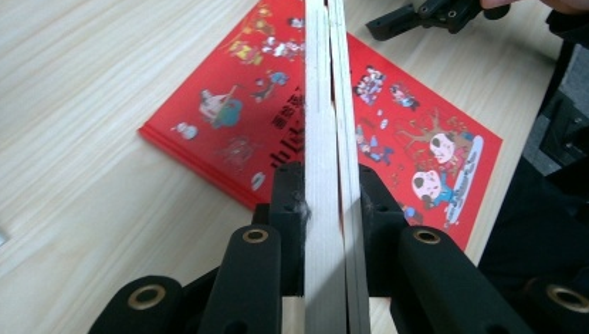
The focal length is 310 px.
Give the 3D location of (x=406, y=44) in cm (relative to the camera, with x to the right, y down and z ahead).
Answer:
(10.7, -11.6, 29.1)

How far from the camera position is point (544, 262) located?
29.7cm

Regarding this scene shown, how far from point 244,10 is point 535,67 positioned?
306 mm

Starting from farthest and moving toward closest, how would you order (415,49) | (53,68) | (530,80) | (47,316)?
(530,80)
(415,49)
(53,68)
(47,316)

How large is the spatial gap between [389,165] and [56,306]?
0.772ft

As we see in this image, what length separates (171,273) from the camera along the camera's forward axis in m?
0.195

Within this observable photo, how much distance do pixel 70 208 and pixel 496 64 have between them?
0.388m

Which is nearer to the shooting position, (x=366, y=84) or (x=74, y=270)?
(x=74, y=270)

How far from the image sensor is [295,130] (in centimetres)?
23.0

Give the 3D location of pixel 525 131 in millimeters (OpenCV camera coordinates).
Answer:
(223, -34, 294)

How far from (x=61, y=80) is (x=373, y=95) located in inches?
9.13

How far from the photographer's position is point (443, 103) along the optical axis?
271 millimetres

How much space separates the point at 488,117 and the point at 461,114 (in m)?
0.038

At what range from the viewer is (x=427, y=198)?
0.240 meters

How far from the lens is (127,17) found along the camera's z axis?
23.7 centimetres

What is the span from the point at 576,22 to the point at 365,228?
358mm

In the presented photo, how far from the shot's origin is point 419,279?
61 millimetres

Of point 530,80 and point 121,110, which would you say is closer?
point 121,110

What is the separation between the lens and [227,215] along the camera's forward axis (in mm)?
212

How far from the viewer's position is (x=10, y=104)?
7.92 inches

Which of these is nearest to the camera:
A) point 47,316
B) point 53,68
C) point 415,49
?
point 47,316

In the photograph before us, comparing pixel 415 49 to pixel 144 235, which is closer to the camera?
pixel 144 235

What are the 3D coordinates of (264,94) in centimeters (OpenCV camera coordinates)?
(-2.2, -5.5, 23.3)
